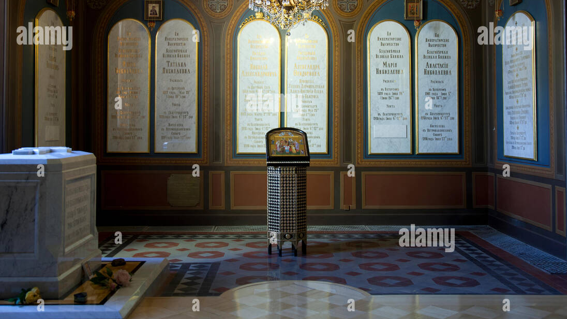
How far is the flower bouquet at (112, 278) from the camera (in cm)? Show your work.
Opposite edges: (91, 277), (129, 283)
True size ≈ 30.0 cm
Apparent size = √((129 - 91)² + (283 - 277)²) = 38 px
Focal length ≈ 510 px
Distance from the camera = focal length × true size / apparent size = 510 × 30.0 / 38 = 402.6 cm
